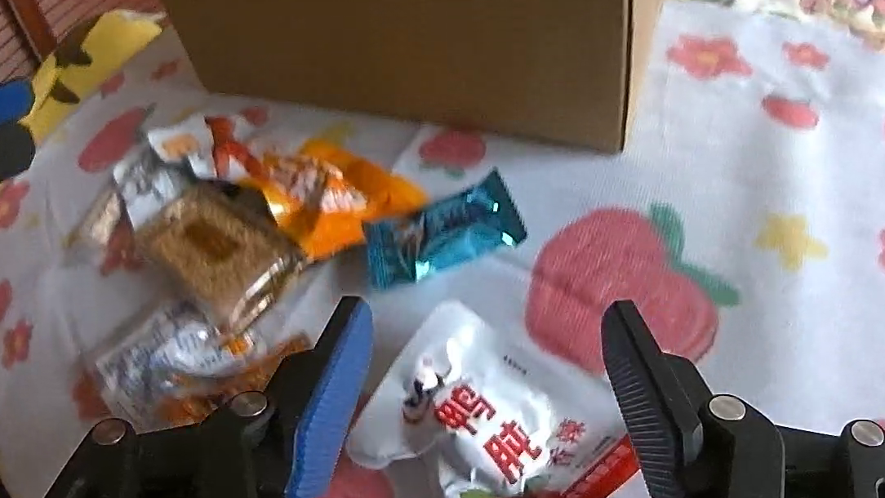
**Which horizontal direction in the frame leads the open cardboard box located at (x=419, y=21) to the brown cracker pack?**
Left.

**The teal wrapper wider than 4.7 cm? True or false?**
False.

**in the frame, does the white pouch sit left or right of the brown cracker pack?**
Right.

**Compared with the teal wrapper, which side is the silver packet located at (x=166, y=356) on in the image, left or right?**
Left.

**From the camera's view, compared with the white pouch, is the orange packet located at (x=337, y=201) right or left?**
Left.

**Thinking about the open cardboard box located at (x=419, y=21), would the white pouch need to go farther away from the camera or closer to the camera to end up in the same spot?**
Farther.

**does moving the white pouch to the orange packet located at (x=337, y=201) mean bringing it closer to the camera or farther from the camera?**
Farther.

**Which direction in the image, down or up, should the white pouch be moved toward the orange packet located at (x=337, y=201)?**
Up.

